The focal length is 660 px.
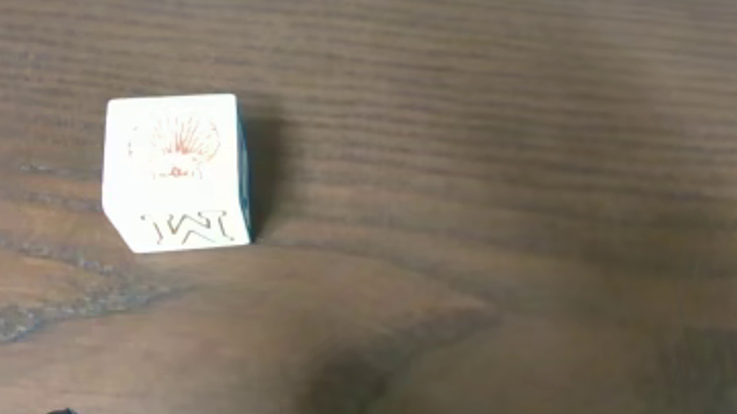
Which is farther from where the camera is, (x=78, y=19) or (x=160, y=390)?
(x=78, y=19)

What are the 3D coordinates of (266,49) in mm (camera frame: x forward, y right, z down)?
(204, -31, -48)

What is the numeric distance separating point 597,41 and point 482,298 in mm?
98

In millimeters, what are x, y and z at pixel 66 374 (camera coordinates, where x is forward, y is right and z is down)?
(162, -72, 40)

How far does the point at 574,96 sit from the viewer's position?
0.204 metres

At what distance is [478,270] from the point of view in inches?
7.02

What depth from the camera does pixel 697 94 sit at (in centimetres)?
20.7

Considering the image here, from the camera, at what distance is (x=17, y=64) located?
0.197m

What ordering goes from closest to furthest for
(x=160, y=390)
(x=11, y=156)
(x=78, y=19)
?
(x=160, y=390)
(x=11, y=156)
(x=78, y=19)

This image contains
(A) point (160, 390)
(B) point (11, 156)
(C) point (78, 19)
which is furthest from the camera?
(C) point (78, 19)

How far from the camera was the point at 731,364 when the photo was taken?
0.171 metres

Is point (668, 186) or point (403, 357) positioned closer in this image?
point (403, 357)

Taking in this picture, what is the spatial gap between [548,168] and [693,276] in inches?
2.00

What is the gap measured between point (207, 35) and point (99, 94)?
3.6 cm

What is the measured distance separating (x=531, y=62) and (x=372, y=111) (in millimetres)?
55

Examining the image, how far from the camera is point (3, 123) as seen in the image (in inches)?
7.44

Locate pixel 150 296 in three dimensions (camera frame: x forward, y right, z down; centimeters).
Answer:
(17.1, -5.5, 2.3)

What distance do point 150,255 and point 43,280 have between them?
2.6 cm

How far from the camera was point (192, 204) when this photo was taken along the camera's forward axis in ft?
0.505

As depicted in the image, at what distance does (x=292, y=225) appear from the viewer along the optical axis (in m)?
0.181

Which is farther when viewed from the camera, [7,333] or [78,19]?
[78,19]

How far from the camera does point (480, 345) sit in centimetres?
17.0

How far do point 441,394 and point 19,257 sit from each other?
11.3 centimetres
